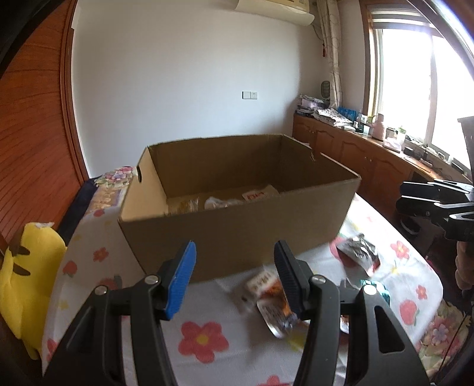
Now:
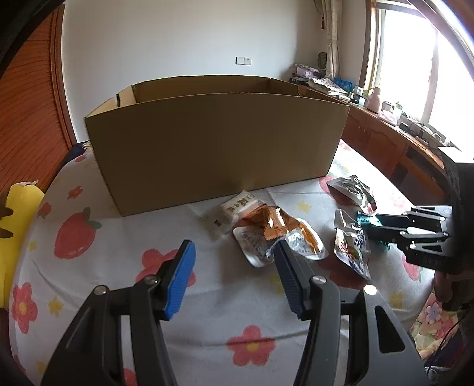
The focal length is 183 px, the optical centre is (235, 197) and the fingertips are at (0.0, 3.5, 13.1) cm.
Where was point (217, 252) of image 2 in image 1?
[245, 323]
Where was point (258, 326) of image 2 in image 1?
[277, 375]
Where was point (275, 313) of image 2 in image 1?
[290, 365]
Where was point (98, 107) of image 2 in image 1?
[125, 196]
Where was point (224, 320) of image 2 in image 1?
[252, 373]
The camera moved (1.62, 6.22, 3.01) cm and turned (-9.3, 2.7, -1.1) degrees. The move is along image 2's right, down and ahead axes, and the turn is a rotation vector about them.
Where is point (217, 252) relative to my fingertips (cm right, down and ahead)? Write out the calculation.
Match in image 1: (245, 323)
Lens distortion: too large to triangulate
Depth by eye ≈ 16.2 cm
Right of the camera ≈ -1.7 cm
Down from the camera ≈ 5.1 cm
Offset = (right, down, depth) − fingertips = (-1.7, 5.1, 16.2) − (0.0, 3.5, 13.1) = (-1.7, 1.6, 3.1) cm
Would closing now pinch that exact spot? no
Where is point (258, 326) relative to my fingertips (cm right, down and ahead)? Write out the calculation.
Match in image 1: (277, 375)
Lens distortion: too large to triangulate
Depth by eye ≈ 11.3 cm
Right of the camera ≈ 1.7 cm
Down from the camera ≈ 9.8 cm
Offset = (right, down, depth) − fingertips = (1.7, 9.8, 11.3) − (0.0, 3.5, 13.1) = (1.7, 6.3, -1.8) cm
Would closing now pinch that exact spot? no
